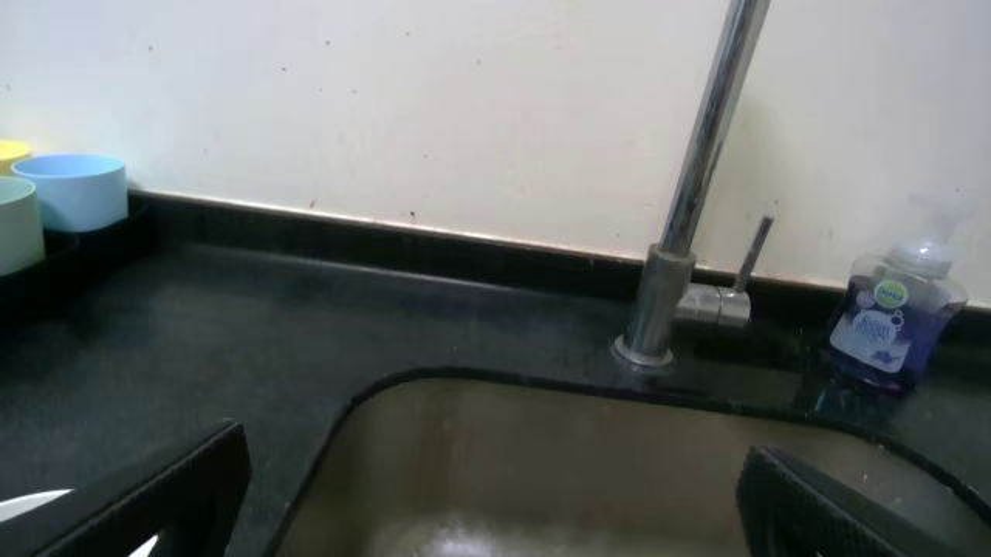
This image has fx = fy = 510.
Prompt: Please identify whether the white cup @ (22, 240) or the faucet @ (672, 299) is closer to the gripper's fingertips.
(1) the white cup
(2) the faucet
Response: (2)

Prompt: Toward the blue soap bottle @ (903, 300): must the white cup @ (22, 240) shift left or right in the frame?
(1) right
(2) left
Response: (1)

